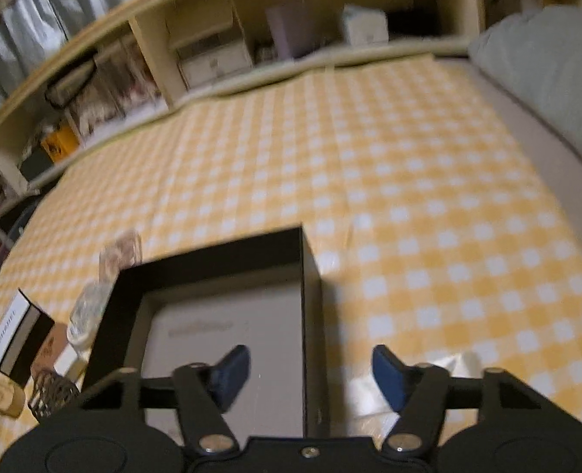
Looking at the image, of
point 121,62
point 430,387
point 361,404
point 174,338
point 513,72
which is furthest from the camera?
point 121,62

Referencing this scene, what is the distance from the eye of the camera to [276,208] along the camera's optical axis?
14.92 inches

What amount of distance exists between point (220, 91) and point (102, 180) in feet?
1.031

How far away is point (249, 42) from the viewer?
2.240 feet

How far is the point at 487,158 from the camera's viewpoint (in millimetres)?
339

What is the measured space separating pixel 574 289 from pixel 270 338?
0.934 ft

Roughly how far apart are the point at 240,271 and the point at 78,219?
1.420 ft

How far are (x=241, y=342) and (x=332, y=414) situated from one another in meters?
0.106

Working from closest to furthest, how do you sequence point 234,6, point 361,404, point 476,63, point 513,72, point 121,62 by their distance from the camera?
1. point 361,404
2. point 513,72
3. point 476,63
4. point 234,6
5. point 121,62

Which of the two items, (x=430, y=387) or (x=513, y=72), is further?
(x=513, y=72)

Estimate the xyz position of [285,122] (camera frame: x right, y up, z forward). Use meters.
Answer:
(-0.011, 0.187, 0.503)

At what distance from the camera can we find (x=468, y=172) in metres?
0.331

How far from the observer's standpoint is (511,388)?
0.065 meters

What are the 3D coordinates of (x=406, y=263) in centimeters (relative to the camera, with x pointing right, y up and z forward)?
(10.5, -2.4, 27.8)

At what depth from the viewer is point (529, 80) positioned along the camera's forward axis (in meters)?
0.353

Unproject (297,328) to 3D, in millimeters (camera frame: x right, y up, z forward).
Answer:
(5, -78, 267)

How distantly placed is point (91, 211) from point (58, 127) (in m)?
0.493

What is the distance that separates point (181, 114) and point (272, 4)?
1.245 ft

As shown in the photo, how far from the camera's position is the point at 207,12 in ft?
2.010

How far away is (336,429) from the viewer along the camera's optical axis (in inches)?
7.78

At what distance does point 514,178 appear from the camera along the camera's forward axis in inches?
12.10

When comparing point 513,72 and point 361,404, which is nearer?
point 361,404

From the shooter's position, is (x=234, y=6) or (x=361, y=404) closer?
(x=361, y=404)
